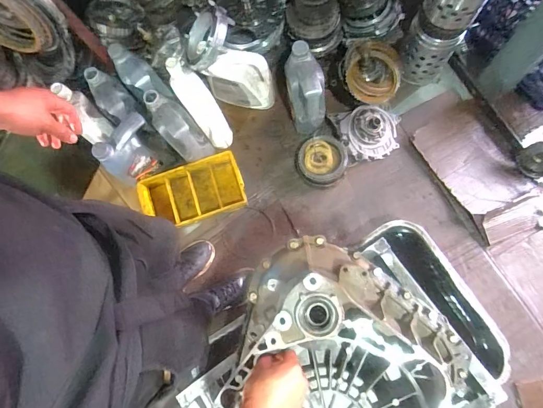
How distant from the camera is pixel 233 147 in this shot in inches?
54.26

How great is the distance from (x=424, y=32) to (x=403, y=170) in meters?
0.458

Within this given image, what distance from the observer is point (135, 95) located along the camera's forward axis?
3.878ft

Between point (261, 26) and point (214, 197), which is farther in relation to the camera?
point (214, 197)

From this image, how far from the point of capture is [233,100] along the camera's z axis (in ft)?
4.474

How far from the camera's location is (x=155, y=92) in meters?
1.147

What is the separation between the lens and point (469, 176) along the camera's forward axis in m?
1.308

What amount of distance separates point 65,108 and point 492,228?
129.8 centimetres

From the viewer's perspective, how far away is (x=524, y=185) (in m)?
1.296

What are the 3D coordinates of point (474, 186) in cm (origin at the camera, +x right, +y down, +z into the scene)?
(71.9, -6.2, 129.5)

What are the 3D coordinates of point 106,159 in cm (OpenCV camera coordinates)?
(-50.0, -13.6, 111.2)

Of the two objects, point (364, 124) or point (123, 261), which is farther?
point (364, 124)

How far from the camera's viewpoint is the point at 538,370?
1.160 m

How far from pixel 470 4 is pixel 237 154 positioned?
85.5 centimetres

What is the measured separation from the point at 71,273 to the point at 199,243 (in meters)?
0.943

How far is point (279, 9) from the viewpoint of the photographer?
119.9cm

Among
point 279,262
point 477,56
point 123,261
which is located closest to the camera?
point 123,261

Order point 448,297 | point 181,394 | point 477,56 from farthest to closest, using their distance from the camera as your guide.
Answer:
point 477,56 → point 448,297 → point 181,394

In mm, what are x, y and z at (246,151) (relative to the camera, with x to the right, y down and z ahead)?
(-94, -196, 1365)

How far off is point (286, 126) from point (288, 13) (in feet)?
1.203

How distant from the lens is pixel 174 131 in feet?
3.623

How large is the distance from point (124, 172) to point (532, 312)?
1.417m

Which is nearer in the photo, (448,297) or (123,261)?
(123,261)
